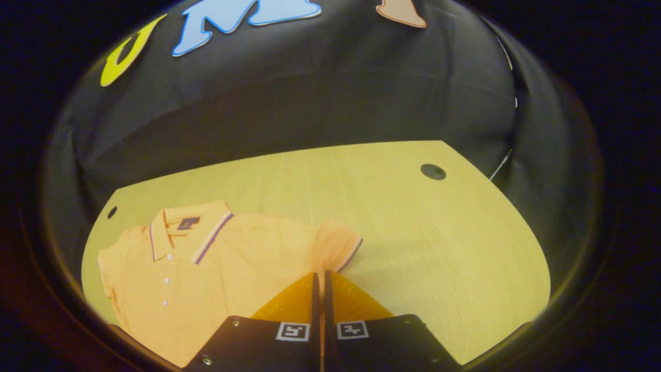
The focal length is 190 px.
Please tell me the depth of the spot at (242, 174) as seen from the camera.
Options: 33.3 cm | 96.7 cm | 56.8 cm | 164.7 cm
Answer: 33.3 cm
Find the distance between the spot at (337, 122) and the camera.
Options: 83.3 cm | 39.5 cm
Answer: 39.5 cm
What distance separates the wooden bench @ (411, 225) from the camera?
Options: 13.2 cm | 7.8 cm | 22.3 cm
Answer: 22.3 cm
